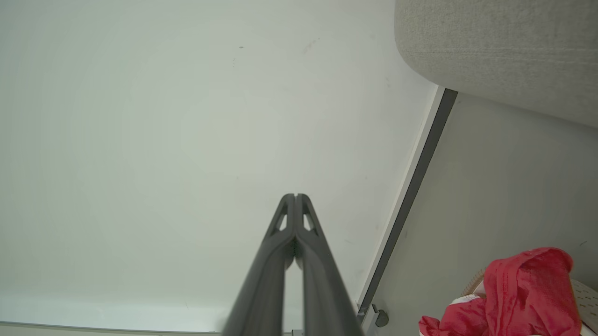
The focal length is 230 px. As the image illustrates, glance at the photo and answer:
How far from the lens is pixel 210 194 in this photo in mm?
733

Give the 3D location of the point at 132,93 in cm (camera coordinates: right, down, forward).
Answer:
(-41.8, -23.3, 56.6)

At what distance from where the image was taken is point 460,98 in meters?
0.609

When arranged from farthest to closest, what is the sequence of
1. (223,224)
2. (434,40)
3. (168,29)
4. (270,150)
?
(223,224) → (270,150) → (168,29) → (434,40)

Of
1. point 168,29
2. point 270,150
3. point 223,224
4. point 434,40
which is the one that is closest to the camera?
point 434,40

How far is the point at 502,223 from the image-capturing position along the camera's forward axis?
1.586 feet

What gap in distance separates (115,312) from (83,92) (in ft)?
3.210

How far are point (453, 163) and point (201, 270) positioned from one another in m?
0.949

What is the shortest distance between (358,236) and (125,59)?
2.861ft

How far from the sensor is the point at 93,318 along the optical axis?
102.0 cm

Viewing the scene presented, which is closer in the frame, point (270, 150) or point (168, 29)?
point (168, 29)

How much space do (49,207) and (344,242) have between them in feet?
3.332

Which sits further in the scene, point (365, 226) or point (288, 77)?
point (365, 226)

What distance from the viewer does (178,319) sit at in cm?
105.7

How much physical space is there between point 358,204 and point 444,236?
0.890 feet

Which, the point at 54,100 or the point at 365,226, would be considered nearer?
the point at 54,100

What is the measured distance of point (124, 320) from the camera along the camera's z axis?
1041mm

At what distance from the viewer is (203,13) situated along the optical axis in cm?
49.5

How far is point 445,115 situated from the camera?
0.646 m

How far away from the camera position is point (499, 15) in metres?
0.165

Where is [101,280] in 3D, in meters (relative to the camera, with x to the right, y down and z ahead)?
(-0.798, 0.383, 0.893)

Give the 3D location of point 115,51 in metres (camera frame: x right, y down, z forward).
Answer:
(-0.429, -0.315, 0.515)

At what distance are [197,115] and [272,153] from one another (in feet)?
0.734
